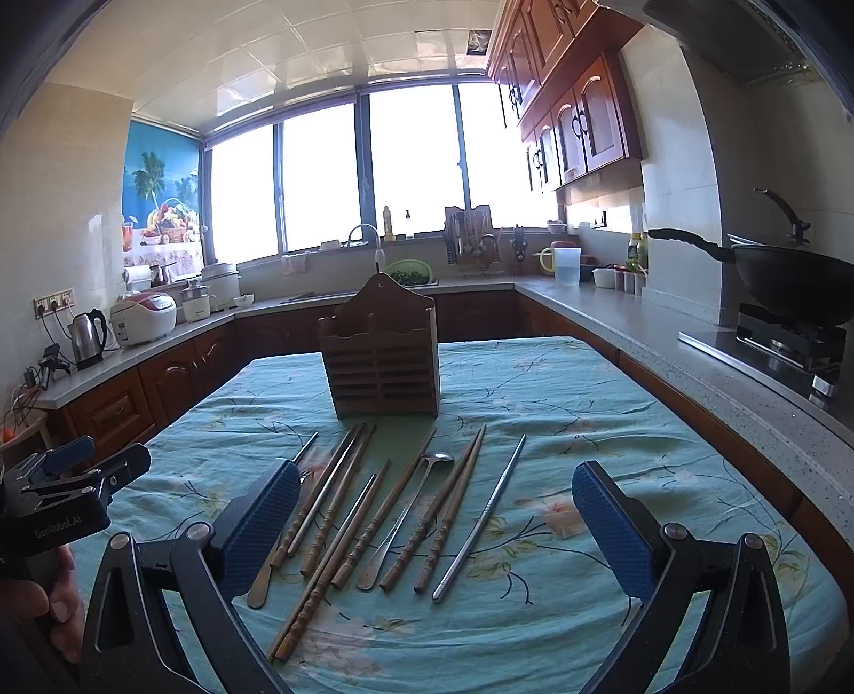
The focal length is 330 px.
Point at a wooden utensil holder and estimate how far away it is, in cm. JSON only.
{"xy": [382, 354], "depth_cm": 38.0}
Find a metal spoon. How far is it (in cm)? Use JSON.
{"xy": [373, 566], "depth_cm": 19.4}
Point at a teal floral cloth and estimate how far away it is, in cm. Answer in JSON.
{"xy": [561, 405], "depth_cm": 38.9}
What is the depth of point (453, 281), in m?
1.542
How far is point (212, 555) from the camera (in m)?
0.057
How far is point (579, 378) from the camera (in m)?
0.462
